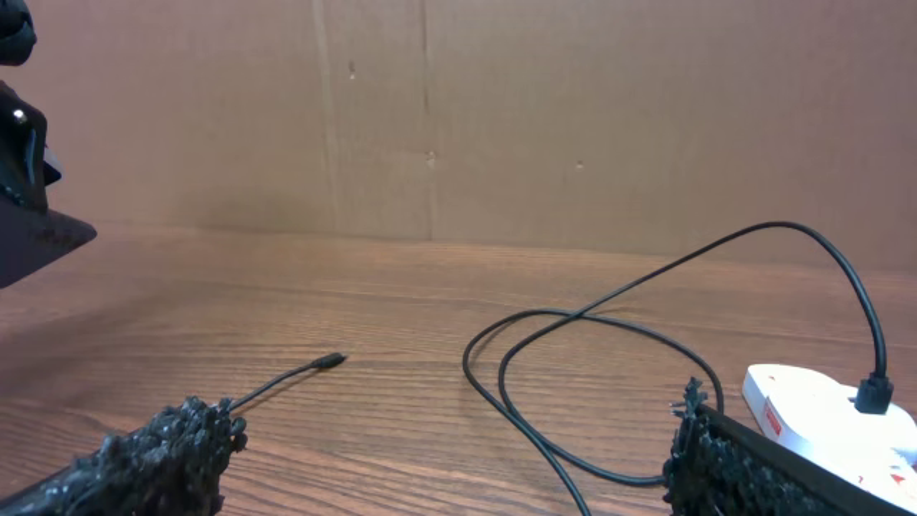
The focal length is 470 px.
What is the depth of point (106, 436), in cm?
34.4
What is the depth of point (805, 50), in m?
0.491
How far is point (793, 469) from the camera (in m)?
0.066
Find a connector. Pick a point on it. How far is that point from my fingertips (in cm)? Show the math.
Where the fingertips would meet: at (453, 426), depth ≈ 9.5 cm
Connector: at (874, 393), depth ≈ 26.0 cm
Ahead = object depth - fingertip depth = 26.0 - 9.5 = 16.5 cm
Right of the fingertips ≈ 23.7 cm
Down from the fingertips ≈ 4.3 cm
Total distance = √(ahead² + right² + down²) = √(16.5² + 23.7² + 4.3²) = 29.2 cm
